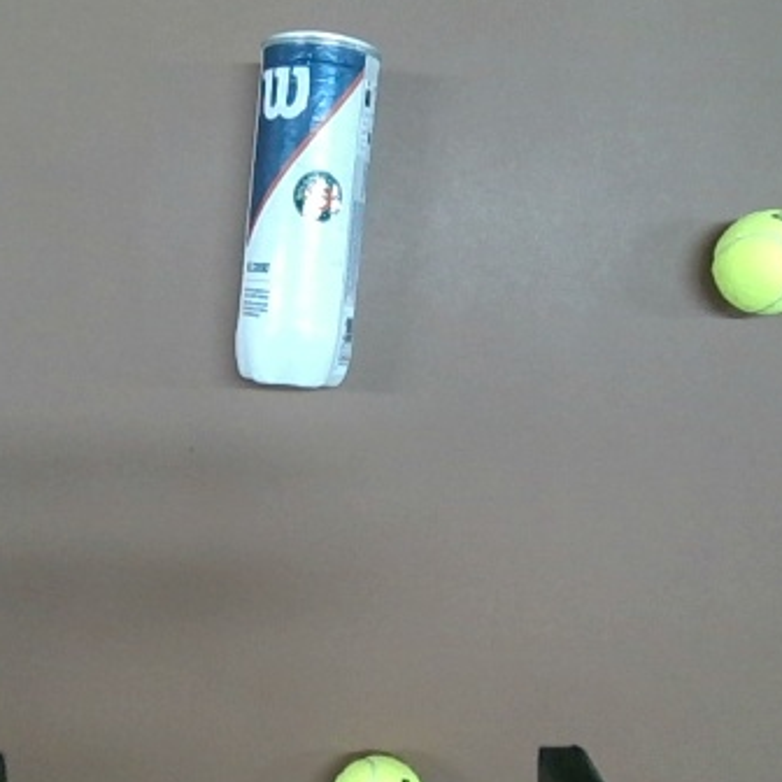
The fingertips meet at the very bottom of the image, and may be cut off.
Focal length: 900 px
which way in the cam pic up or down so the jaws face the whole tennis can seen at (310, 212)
Up.
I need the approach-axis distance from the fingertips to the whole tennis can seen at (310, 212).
399 millimetres.
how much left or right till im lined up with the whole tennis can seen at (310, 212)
Right: 1 millimetre.
